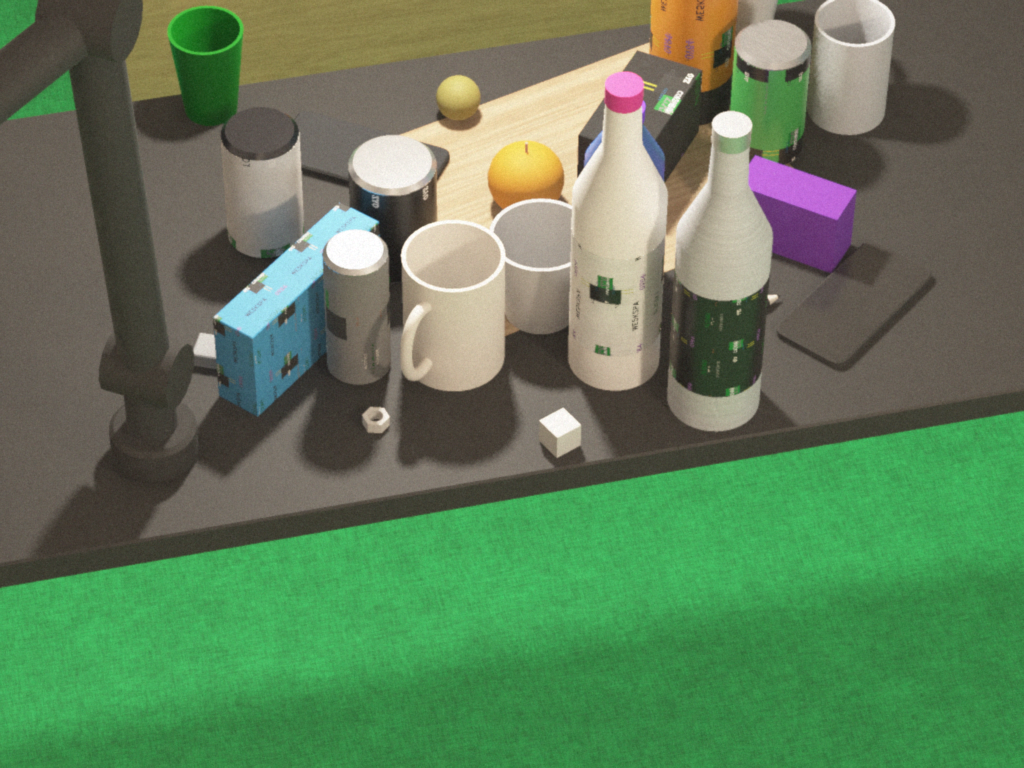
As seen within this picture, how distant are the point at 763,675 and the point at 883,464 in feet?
1.175

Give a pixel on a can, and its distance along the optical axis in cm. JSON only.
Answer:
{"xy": [394, 190], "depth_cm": 284.9}

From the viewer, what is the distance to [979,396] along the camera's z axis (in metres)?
2.842

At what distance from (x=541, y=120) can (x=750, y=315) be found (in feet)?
1.399

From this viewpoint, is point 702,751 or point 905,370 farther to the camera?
point 702,751

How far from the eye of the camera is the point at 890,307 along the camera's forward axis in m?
2.901

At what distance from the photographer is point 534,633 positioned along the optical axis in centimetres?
386.8

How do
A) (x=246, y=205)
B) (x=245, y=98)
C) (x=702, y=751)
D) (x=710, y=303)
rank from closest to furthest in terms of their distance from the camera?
1. (x=710, y=303)
2. (x=246, y=205)
3. (x=245, y=98)
4. (x=702, y=751)

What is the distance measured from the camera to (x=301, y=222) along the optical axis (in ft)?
9.666

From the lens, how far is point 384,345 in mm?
2822

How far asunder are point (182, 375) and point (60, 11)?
1.344 ft

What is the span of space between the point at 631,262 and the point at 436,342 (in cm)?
18.1

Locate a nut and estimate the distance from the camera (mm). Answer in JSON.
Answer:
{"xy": [375, 415], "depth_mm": 2815}

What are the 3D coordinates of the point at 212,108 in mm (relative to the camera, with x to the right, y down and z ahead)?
(-266, -245, 3050)

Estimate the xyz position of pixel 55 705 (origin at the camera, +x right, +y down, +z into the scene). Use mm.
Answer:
(-504, 355, 3792)

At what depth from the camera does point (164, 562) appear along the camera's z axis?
393.8 centimetres

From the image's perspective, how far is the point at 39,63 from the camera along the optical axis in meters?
2.388

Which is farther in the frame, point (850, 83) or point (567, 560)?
point (567, 560)

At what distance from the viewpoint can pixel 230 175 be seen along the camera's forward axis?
9.481 ft
